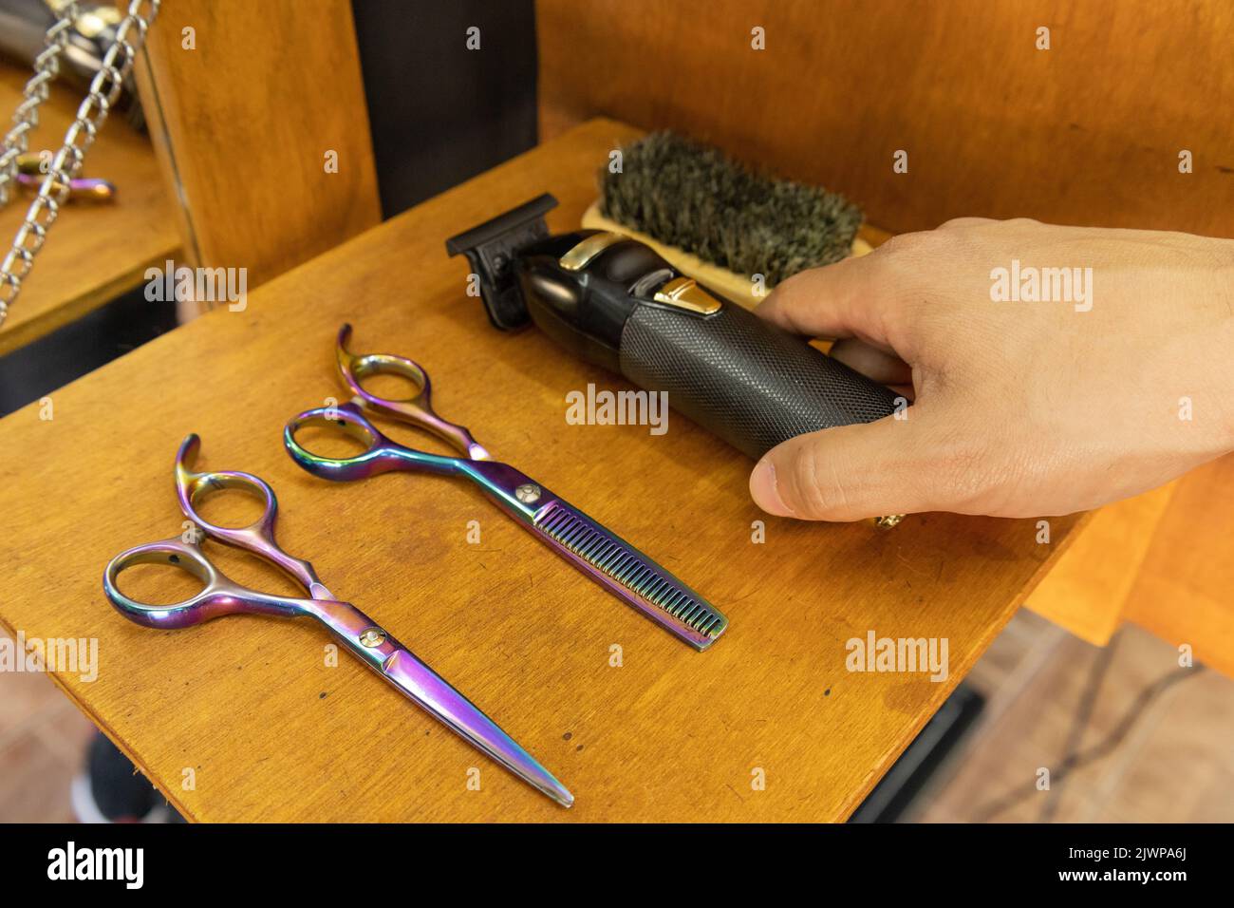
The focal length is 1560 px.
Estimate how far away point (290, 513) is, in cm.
48.8
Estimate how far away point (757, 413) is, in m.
0.486
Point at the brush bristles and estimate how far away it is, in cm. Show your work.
Position in the image: (726, 209)
Opposite edges: (600, 172), (851, 246)
Size in pixels = √((851 - 600)² + (246 - 172)²) = 262 px
True size ≈ 9.8 cm
Depth = focal length · true size / size in pixels = 1560 · 9.8 / 262 = 58.4 cm
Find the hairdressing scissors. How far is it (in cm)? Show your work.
Position in the image: (313, 605)
Opposite edges: (151, 542), (572, 798)
Size in pixels = √((572 - 151)² + (798 - 542)²) = 493 px
True size ≈ 14.2 cm
Depth = focal length · true size / size in pixels = 1560 · 14.2 / 493 = 44.9 cm
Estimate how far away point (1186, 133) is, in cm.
53.6
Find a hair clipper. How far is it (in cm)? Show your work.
Position in the image: (664, 330)
Opposite edges: (460, 234), (887, 415)
Size in pixels = √((887 - 460)² + (415 - 234)²) = 464 px
True size ≈ 15.0 cm
Depth = focal length · true size / size in pixels = 1560 · 15.0 / 464 = 50.4 cm
